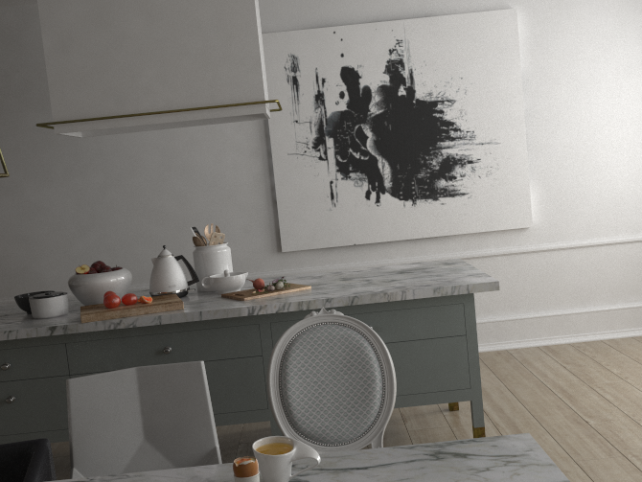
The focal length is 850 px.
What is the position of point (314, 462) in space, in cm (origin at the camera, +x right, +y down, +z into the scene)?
(-1, 49, 187)

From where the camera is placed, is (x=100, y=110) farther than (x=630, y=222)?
No

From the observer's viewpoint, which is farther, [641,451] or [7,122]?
[7,122]

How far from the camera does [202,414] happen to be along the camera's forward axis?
90.0 inches

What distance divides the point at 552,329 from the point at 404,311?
2202 mm

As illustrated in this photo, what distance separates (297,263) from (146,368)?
2984mm

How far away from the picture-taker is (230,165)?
205 inches

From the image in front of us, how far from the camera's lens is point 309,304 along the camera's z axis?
10.8 feet

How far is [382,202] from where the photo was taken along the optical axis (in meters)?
5.19

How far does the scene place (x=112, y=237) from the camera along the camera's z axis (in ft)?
17.2

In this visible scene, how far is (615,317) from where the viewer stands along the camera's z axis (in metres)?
5.30

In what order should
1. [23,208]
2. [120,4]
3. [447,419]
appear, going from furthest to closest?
1. [23,208]
2. [447,419]
3. [120,4]

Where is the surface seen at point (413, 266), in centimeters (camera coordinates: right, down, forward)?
(44, 12, 402)

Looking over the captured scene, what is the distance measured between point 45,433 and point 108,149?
87.3 inches

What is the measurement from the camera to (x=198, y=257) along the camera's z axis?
12.6 feet

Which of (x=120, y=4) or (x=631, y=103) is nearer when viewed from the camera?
(x=120, y=4)

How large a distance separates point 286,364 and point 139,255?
10.1 ft

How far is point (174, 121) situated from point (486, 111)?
226 cm

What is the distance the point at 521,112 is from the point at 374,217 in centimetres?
109

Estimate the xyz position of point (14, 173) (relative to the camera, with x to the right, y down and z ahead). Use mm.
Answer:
(-1868, -409, 5186)

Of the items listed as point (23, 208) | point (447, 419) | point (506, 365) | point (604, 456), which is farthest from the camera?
point (23, 208)

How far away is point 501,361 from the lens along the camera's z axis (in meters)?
4.98

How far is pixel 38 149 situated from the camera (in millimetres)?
5174
